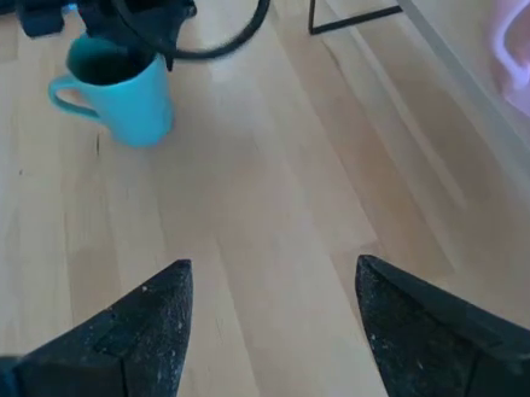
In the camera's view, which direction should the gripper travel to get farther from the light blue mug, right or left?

right

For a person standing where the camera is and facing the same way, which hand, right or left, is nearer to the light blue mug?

left

